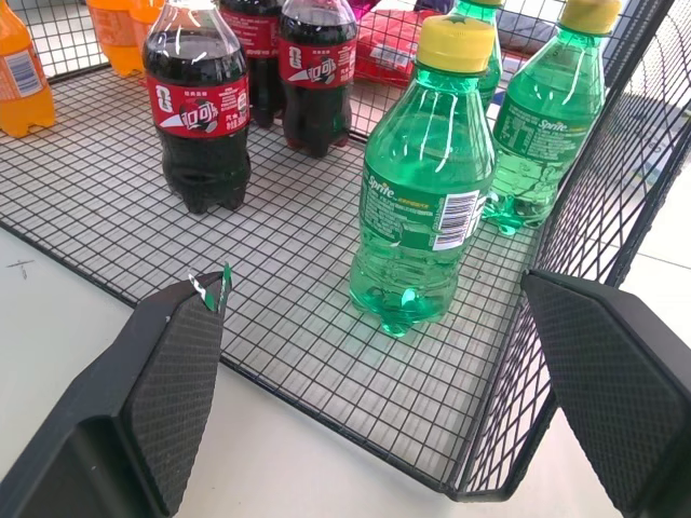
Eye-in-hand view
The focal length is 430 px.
When the point at (17, 481) and the point at (502, 187) are compared by distance to the camera, the closer is the point at (17, 481).
The distance from the camera to the point at (373, 292) comes out to 23.9 centimetres.
The distance from the point at (465, 354) to the point at (392, 334) is 4.7 centimetres.
Along the camera's viewing axis, the point at (392, 334) is 25.9 centimetres out.
Relative to the camera, the point at (220, 54) sits at a depth of 25.1 centimetres.
